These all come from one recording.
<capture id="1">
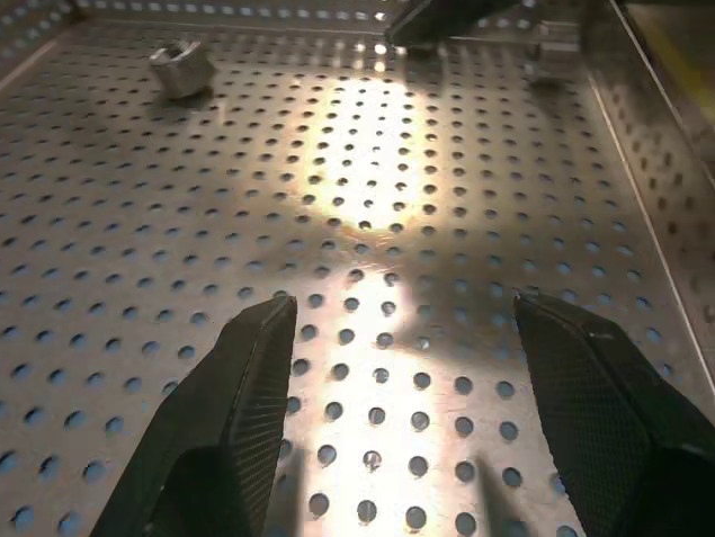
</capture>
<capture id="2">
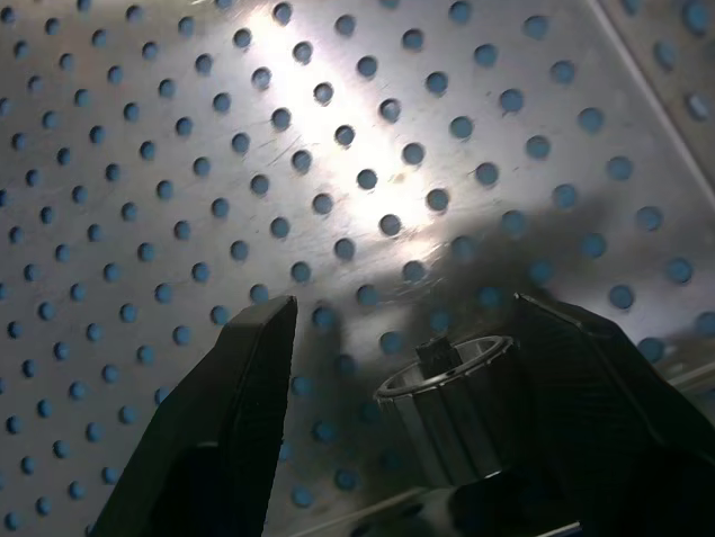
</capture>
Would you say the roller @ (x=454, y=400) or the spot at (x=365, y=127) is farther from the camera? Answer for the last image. The spot at (x=365, y=127) is the more distant one.
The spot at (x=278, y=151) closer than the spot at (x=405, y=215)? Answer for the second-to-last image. no
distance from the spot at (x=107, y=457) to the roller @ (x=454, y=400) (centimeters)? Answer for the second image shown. Somewhere around 12.2 cm.
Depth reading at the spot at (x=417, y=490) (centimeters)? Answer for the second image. 12.2 cm.
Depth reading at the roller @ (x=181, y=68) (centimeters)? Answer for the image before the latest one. Depth: 27.7 cm.
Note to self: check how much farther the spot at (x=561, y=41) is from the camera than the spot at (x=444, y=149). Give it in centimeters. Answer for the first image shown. The spot at (x=561, y=41) is farther by 6.7 cm.
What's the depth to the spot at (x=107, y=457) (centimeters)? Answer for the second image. About 14.6 cm from the camera.
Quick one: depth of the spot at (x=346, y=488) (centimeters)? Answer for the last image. Maybe 12.7 cm.
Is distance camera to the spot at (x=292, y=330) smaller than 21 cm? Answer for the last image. yes
